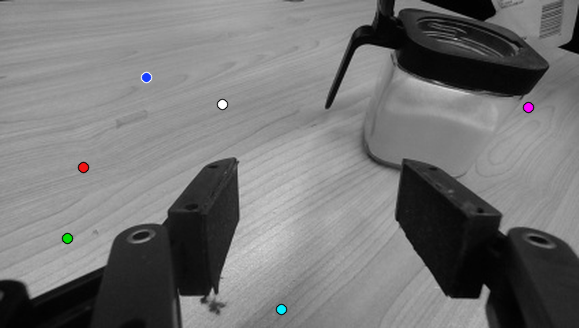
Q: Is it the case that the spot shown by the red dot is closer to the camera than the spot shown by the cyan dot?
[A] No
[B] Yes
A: A
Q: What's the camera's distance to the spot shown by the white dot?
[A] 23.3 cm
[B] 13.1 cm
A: A
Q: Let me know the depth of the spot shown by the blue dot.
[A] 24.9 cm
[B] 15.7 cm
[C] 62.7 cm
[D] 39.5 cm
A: A
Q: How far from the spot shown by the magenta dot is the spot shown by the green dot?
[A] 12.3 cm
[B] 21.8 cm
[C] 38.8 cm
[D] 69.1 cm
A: C
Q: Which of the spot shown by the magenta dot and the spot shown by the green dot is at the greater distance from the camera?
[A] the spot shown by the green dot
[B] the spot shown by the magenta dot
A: B
